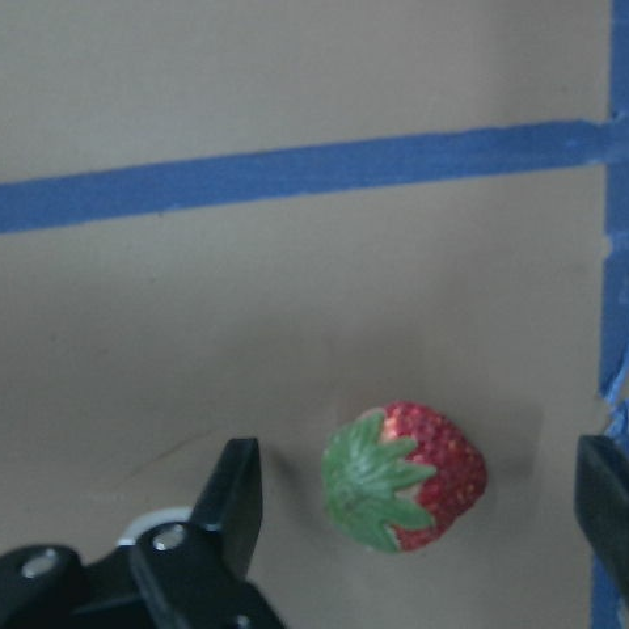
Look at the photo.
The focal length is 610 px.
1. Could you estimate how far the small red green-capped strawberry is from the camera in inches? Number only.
5.3
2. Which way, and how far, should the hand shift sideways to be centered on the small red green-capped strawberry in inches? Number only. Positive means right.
-0.2
